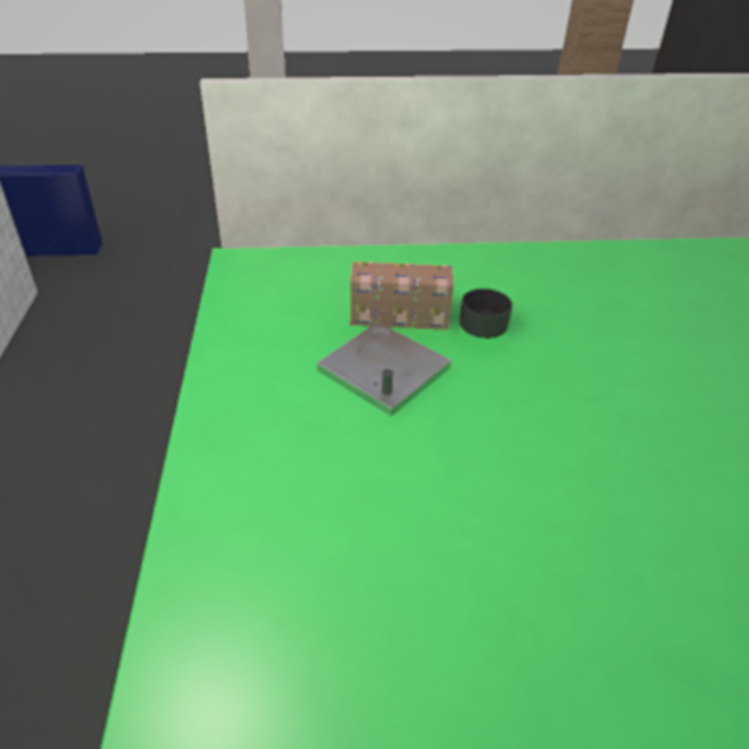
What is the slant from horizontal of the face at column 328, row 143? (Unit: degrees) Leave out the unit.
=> 90
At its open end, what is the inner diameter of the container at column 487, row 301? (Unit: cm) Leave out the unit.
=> 7.0
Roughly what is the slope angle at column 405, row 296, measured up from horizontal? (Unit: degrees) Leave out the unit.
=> 90
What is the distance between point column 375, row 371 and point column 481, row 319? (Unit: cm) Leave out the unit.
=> 18.4
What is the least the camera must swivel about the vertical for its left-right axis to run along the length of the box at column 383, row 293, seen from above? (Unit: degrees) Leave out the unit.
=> 3
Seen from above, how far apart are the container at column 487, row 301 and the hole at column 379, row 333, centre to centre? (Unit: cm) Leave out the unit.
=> 16.7
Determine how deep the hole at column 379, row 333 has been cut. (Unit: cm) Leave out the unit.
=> 1.0
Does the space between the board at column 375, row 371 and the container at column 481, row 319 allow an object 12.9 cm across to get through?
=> Nope.
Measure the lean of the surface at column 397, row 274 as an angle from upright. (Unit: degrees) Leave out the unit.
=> 89
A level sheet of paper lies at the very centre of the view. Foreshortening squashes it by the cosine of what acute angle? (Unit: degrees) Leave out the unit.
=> 49
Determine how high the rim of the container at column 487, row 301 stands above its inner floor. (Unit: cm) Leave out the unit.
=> 3.8
